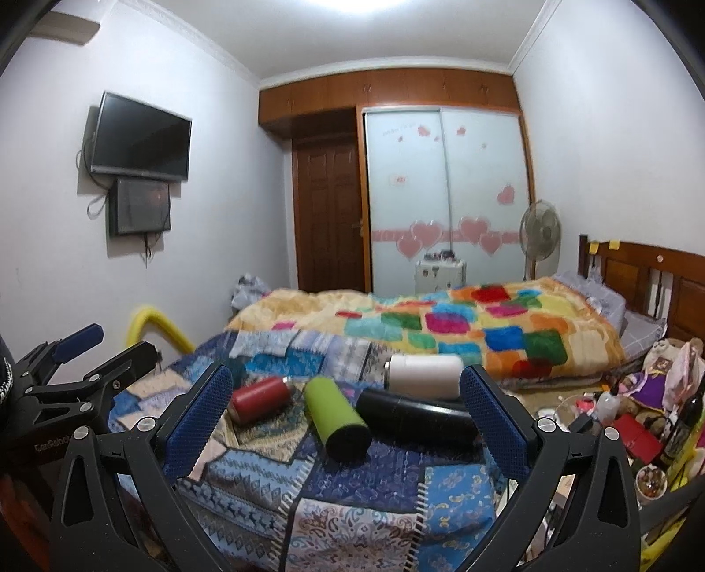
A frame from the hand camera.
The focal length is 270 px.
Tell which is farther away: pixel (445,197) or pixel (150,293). pixel (445,197)
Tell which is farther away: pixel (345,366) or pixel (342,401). pixel (345,366)
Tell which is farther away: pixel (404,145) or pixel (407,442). pixel (404,145)
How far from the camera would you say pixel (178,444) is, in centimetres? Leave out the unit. 6.9
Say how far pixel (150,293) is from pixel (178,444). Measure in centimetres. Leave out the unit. 153.8
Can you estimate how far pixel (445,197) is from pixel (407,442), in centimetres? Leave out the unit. 213.8
